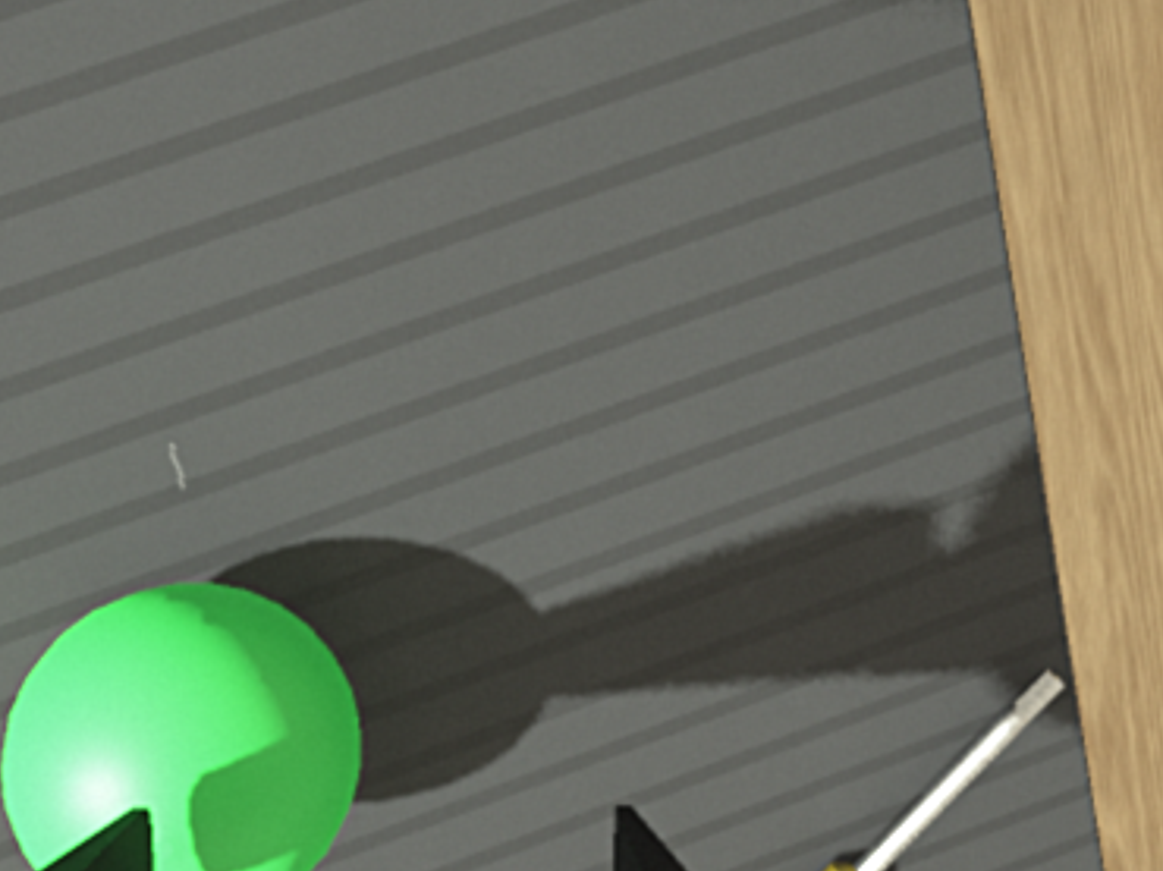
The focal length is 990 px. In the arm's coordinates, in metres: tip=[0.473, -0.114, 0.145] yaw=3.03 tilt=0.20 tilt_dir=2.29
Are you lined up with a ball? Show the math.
Ball: at (190, 746)
Going straight down, the gripper lands at: (370, 662)
Offset right in the picture ≈ -0.027 m
Offset up in the picture ≈ 0.012 m (measured in the arm's xy plane; from this camera angle, the point appears below the landing spot)
Picture right, in the arm's axes = (cos(yaw), sin(yaw)) = (cos(3.03), sin(3.03)) = (-0.994, 0.111)
Picture up, in the arm's axes = (-sin(yaw), cos(yaw)) = (-0.111, -0.994)
Move = offset right × picture right + offset up × picture up = -0.027 × (-0.994, 0.111) + 0.012 × (-0.111, -0.994) = (0.026, -0.015) m
New position = tip + move = (0.473, -0.114) + (0.026, -0.015) = (0.499, -0.129) m
Length of the move = √(0.026² + (-0.015)²) = 0.030 m
Lined up (within 0.02 m)? 0.030 ≥ 0.02, so no
